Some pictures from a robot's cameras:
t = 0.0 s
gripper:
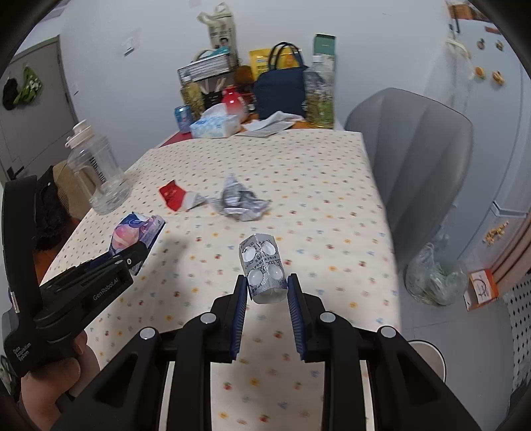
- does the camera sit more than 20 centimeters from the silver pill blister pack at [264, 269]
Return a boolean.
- false
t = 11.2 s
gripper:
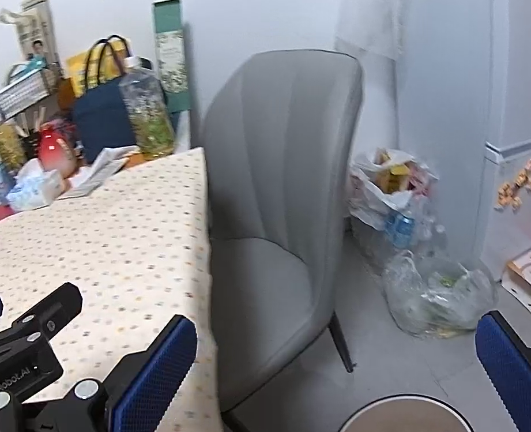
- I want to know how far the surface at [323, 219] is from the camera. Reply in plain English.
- 59.5 centimeters.
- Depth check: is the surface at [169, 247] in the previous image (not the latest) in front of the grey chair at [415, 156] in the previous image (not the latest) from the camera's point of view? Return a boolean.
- true
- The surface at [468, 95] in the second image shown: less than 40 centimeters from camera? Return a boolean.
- false
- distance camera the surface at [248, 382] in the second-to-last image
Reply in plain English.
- Looks like 14.6 centimeters.
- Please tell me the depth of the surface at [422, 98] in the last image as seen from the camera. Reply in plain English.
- The depth is 103.5 centimeters.
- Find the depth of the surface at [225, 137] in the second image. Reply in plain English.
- About 85.7 centimeters from the camera.
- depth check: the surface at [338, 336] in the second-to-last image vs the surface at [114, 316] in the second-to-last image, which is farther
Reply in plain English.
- My answer is the surface at [114, 316] in the second-to-last image.
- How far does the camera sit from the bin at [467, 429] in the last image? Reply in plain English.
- Approximately 42.2 centimeters.
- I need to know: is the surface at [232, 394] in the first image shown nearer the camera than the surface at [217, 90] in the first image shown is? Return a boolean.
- true
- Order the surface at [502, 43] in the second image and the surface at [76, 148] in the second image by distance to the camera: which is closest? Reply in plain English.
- The closer one is the surface at [502, 43] in the second image.
